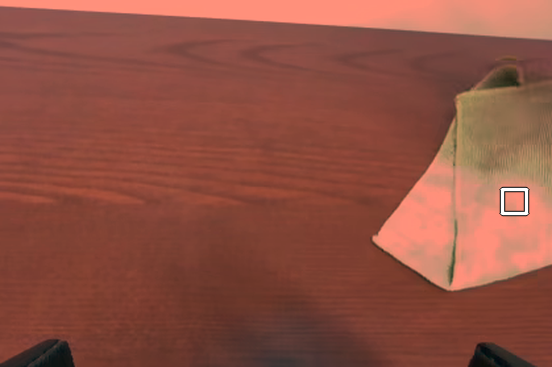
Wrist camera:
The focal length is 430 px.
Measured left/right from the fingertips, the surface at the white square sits 20.6 centimetres to the right.
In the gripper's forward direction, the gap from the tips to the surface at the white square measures 25.1 centimetres.
